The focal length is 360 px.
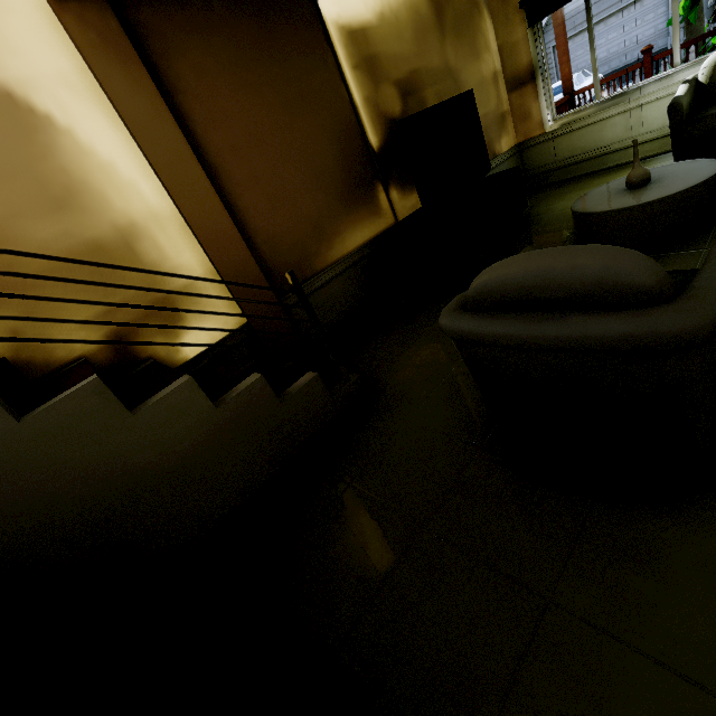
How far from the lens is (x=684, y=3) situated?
14.5ft

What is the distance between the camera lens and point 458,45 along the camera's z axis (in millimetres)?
4246

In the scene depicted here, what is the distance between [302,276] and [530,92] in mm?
4304

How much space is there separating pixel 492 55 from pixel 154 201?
4.86 metres

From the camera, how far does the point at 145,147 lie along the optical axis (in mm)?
2318

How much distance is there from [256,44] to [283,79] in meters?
0.28

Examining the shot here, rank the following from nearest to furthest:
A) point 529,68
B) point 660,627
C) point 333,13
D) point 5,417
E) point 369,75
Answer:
point 660,627
point 5,417
point 333,13
point 369,75
point 529,68

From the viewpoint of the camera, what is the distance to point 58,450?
4.66 feet

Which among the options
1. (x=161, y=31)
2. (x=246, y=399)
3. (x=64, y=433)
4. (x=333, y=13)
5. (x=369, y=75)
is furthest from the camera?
(x=369, y=75)

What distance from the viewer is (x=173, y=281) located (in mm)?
2531

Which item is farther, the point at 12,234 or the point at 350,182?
the point at 350,182

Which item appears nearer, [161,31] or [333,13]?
[161,31]

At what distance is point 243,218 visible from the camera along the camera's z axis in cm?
280

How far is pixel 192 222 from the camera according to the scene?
2.53 meters

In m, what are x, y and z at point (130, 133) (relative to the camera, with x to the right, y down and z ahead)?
(-1.46, -1.44, 2.29)

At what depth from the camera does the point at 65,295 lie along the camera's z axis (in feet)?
7.09

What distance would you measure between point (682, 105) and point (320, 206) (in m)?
3.34

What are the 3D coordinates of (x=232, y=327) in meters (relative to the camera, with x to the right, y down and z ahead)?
(-0.99, -0.24, 2.82)

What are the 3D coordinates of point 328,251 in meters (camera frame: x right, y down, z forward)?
(-0.28, -0.99, 3.33)

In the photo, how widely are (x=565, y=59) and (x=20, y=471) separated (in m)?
8.22

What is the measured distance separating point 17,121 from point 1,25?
47cm

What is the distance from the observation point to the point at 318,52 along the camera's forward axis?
3096 mm

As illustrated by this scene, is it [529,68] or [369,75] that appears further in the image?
[529,68]
